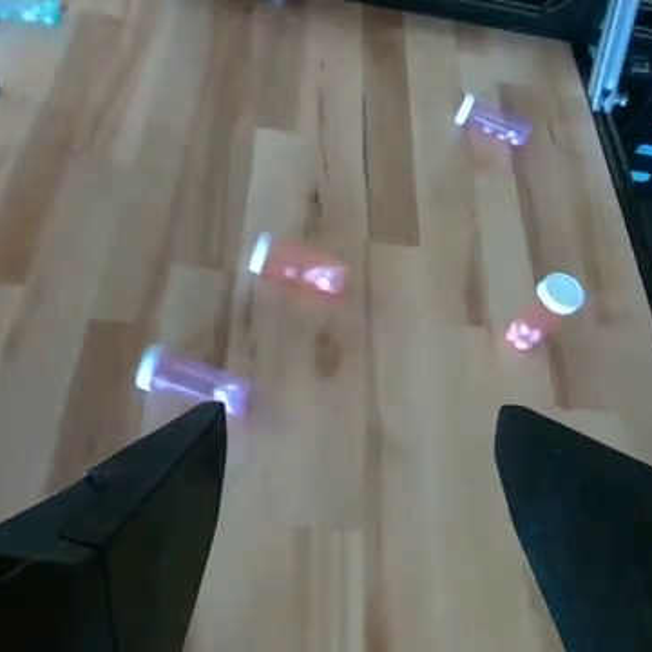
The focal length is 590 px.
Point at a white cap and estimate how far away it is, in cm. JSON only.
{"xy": [558, 288], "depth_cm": 36.5}
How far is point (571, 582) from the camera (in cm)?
8.3
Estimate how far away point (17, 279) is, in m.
0.374
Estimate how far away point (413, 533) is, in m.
0.336
